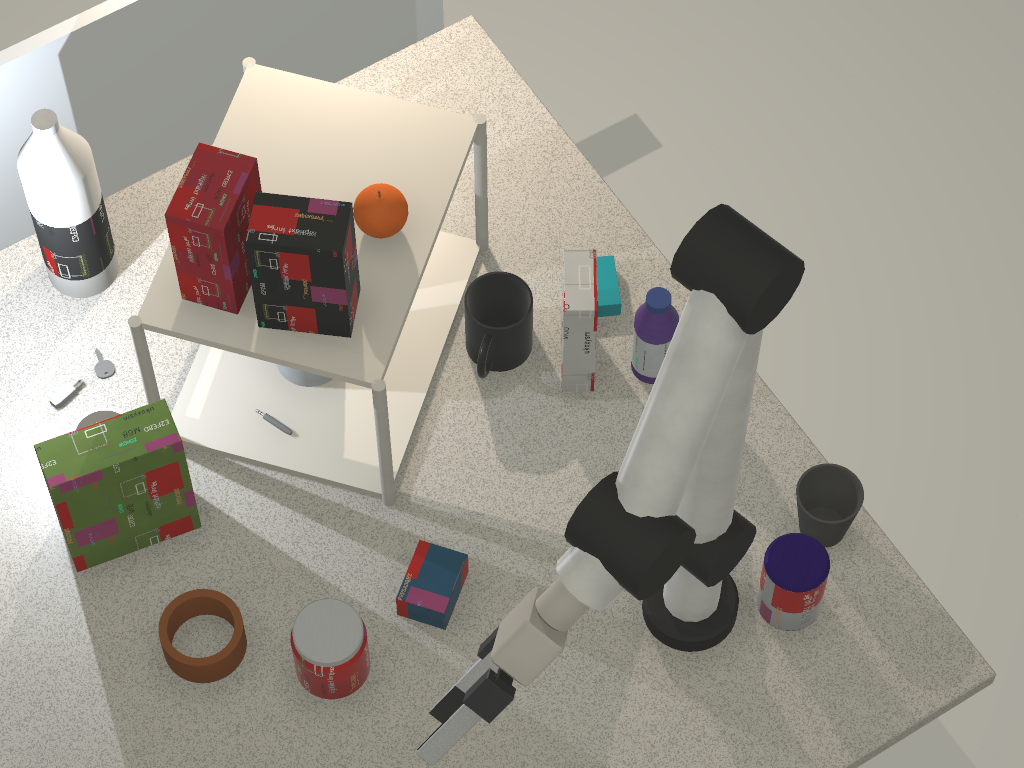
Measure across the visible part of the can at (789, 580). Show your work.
Actual size ≈ 7.1 cm
Opposite edges: (761, 575), (824, 588)
Apparent size = sqrt((824 - 761)^2 + (588 - 575)^2) = 64 px
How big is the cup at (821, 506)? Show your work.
Actual size ≈ 8.8 cm
Opposite edges: (806, 533), (845, 468)
Apparent size = sqrt((845 - 806)^2 + (533 - 468)^2) = 76 px
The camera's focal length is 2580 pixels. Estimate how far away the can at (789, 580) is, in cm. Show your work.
Depth = focal length * actual size / apparent size = 2580 * 7.1 / 64 = 286.2 cm
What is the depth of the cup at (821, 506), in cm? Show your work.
Depth = focal length * actual size / apparent size = 2580 * 8.8 / 76 = 298.7 cm
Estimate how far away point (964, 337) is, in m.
3.863
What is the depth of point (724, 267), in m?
2.309
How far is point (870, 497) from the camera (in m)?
3.726
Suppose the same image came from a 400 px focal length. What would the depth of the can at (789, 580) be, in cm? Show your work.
Depth = focal length * actual size / apparent size = 400 * 7.1 / 64 = 44.4 cm
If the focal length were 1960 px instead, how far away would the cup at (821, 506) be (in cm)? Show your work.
Depth = focal length * actual size / apparent size = 1960 * 8.8 / 76 = 226.9 cm
